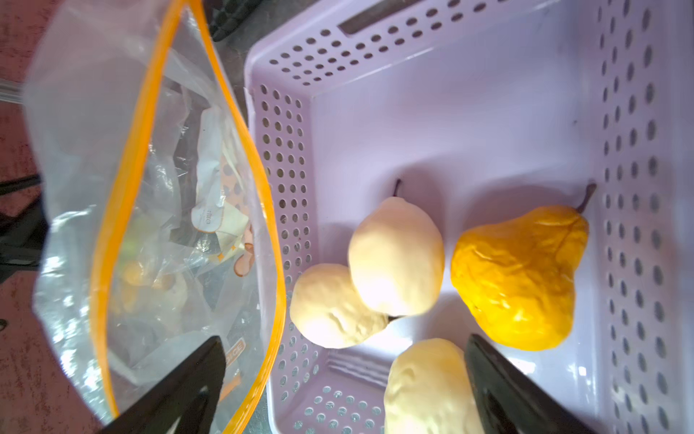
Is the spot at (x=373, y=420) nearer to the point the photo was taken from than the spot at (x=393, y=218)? Nope.
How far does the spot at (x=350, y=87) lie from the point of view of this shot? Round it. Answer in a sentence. Its depth is about 10 inches.
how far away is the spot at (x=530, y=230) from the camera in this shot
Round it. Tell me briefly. 6 inches.
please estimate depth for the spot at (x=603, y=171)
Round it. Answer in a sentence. The depth is 6 inches.
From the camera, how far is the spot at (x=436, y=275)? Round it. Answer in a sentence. The spot at (x=436, y=275) sits about 7 inches away.
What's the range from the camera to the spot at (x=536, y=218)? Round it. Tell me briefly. About 6 inches from the camera.
